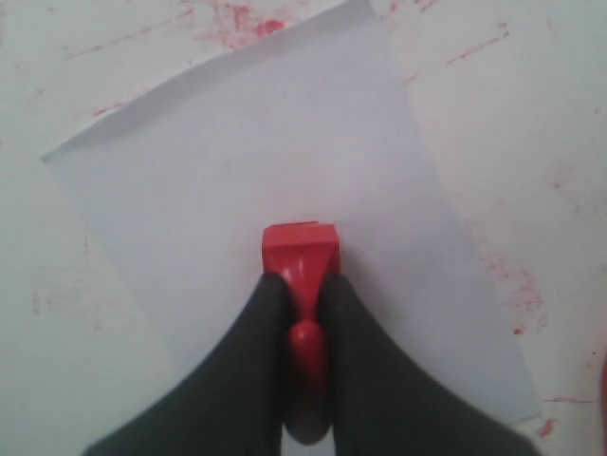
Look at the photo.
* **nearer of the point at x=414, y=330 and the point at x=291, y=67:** The point at x=291, y=67
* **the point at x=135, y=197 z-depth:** 14 centimetres
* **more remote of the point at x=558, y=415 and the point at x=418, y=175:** The point at x=558, y=415
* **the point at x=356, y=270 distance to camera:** 15 centimetres
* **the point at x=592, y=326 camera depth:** 15 centimetres
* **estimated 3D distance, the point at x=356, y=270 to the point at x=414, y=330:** 3 centimetres
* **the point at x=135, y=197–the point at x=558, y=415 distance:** 16 centimetres
